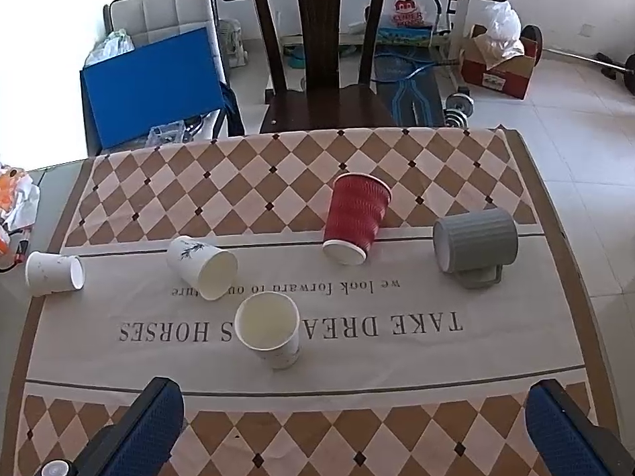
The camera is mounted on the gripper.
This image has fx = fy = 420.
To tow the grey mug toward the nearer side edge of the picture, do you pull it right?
yes
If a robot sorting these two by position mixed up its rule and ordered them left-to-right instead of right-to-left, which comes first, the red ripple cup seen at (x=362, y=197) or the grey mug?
the red ripple cup
